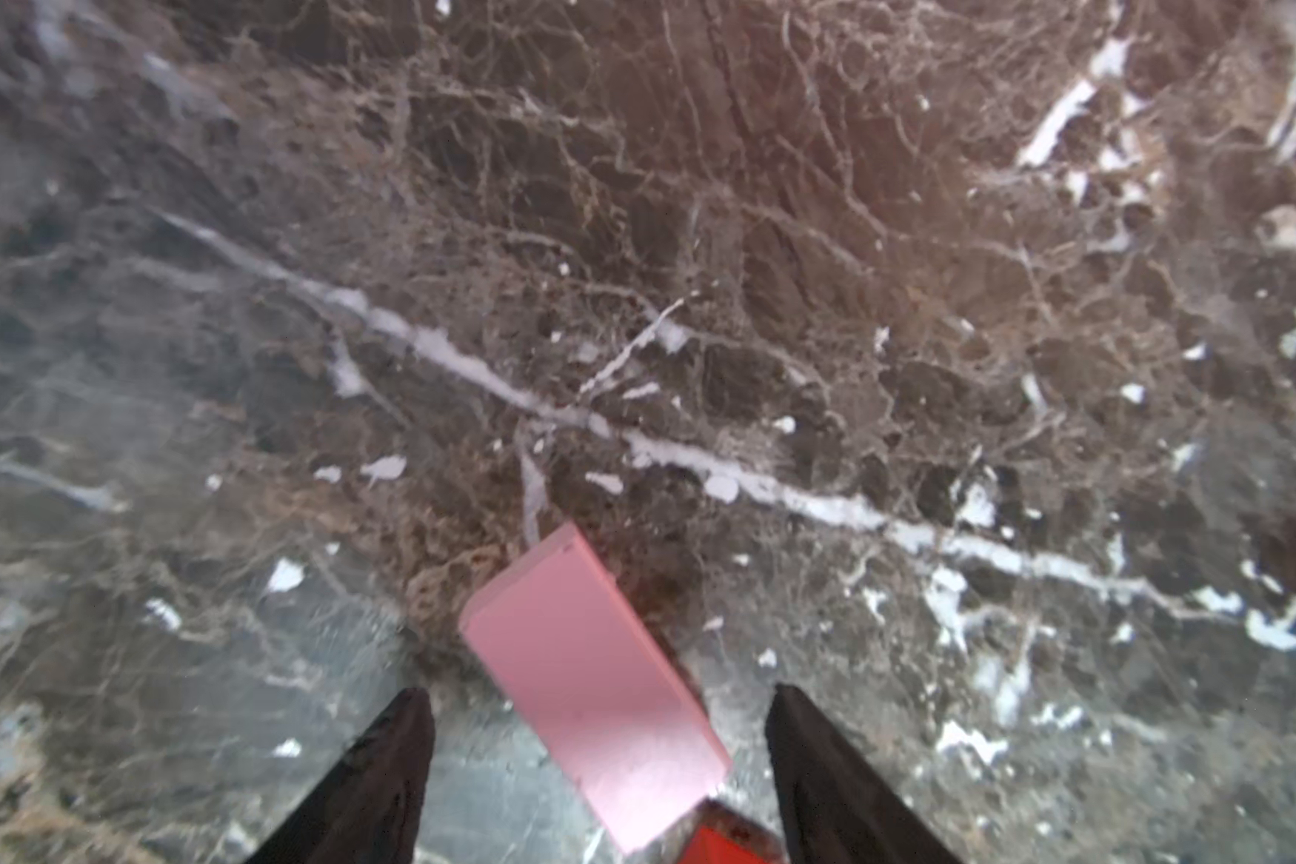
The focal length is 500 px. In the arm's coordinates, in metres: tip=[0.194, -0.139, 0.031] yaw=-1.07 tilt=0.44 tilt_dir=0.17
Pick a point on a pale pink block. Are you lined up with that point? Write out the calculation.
Pale pink block: at (574, 654)
Going straight down, the gripper lands at: (593, 697)
Error right in the picture ≈ -0.004 m
Error up in the picture ≈ 0.008 m
Picture right, in the arm's axes = (cos(yaw), sin(yaw)) = (cos(-1.07), sin(-1.07)) = (0.480, -0.877)
Picture up, in the arm's axes = (-sin(yaw), cos(yaw)) = (0.877, 0.480)
Move = error right * picture right + error up * picture up = -0.004 * (0.480, -0.877) + 0.008 * (0.877, 0.480) = (0.005, 0.007) m
Target = tip + move = (0.194, -0.139) + (0.005, 0.007) = (0.199, -0.132) m
Length of the move = sqrt(0.005^2 + 0.007^2) = 0.009 m
Lined up (within 0.02 m)? 0.009 < 0.02, so yes
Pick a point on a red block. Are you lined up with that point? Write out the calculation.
Red block: at (729, 861)
Going straight down, the gripper lands at: (593, 697)
Error right in the picture ≈ 0.033 m
Error up in the picture ≈ -0.044 m
Picture right, in the arm's axes = (cos(yaw), sin(yaw)) = (cos(-1.07), sin(-1.07)) = (0.480, -0.877)
Picture up, in the arm's axes = (-sin(yaw), cos(yaw)) = (0.877, 0.480)
Move = error right * picture right + error up * picture up = 0.033 * (0.480, -0.877) + (-0.044) * (0.877, 0.480) = (-0.023, -0.050) m
Target = tip + move = (0.194, -0.139) + (-0.023, -0.050) = (0.171, -0.189) m
Length of the move = sqrt((-0.023)^2 + (-0.050)^2) = 0.055 m
Lined up (within 0.02 m)? 0.055 >= 0.02, so no
